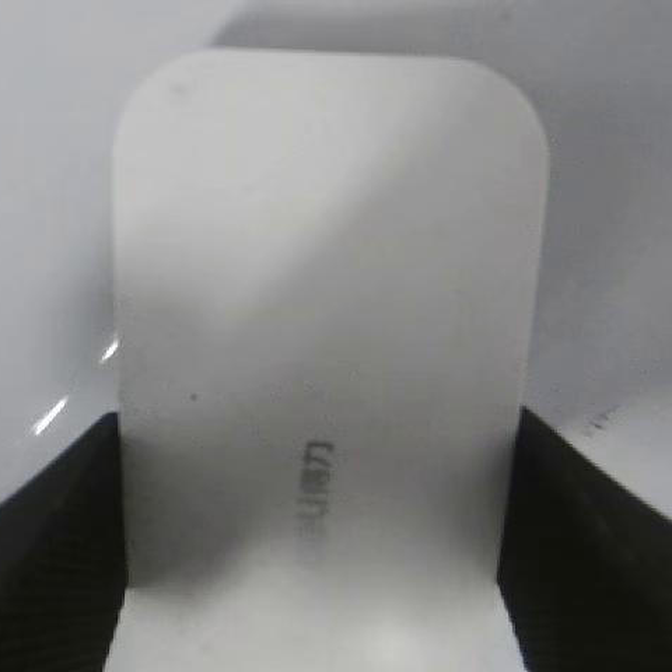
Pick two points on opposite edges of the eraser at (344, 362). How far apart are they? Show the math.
Actual span ≈ 6.3 cm
Edges: (121, 360), (524, 365)
Span in the image = √((524 − 121)² + (365 − 360)²) = 403 px
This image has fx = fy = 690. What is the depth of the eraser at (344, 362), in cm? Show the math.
Depth = focal length × actual span ÷ span in the image = 690 × 6.3 ÷ 403 = 10.8 cm
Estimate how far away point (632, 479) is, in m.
0.14
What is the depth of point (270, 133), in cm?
10.2
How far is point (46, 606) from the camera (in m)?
0.08
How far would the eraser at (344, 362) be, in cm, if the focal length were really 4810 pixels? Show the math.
Depth = focal length × actual span ÷ span in the image = 4810 × 6.3 ÷ 403 = 75.2 cm
